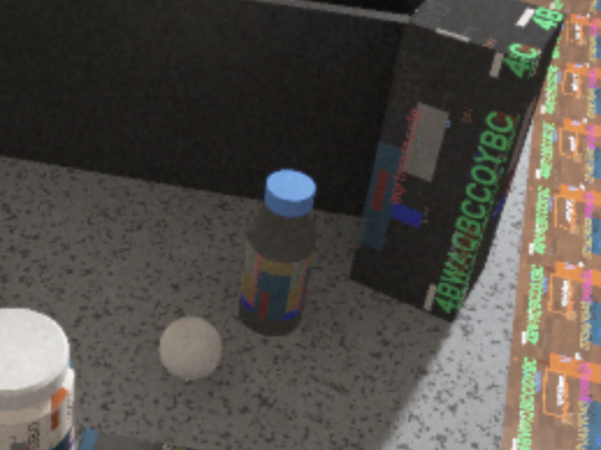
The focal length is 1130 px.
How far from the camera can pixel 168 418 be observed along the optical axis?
69.3 centimetres

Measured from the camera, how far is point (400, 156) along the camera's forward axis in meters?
0.735

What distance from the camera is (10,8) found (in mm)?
782

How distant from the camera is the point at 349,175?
84.5 cm

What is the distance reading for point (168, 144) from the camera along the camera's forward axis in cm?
84.5

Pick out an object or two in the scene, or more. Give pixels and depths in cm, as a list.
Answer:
- jar (10, 421): 54.2 cm
- bottle (279, 256): 71.4 cm
- ball (191, 349): 69.4 cm

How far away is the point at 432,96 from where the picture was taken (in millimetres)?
700

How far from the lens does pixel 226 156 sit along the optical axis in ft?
2.775
